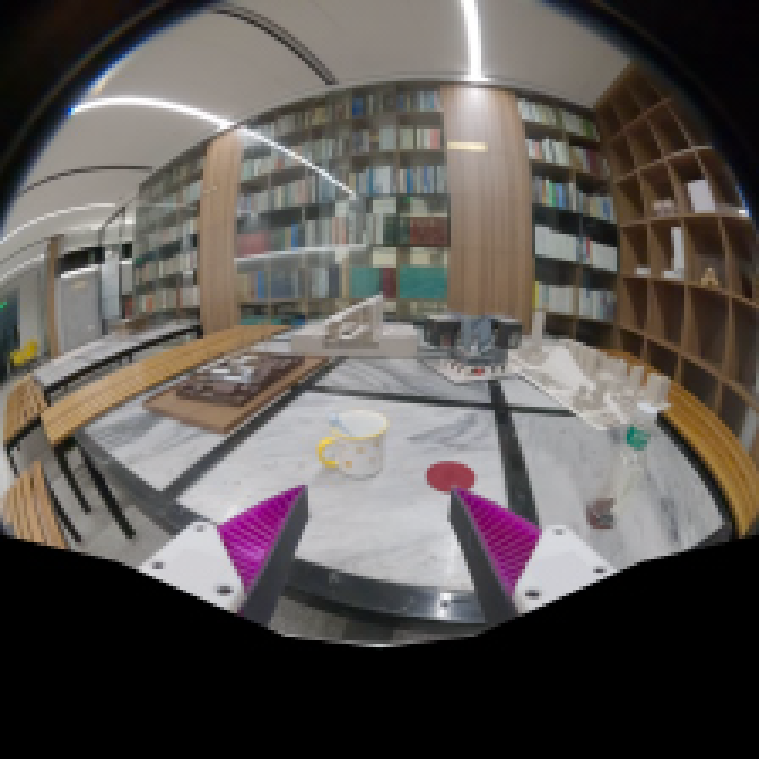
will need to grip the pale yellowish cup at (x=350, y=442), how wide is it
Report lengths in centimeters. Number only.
9.6
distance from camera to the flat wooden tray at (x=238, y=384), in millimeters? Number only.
773
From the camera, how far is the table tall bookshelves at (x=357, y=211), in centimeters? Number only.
238.7
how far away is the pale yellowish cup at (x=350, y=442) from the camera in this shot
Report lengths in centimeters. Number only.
47.3
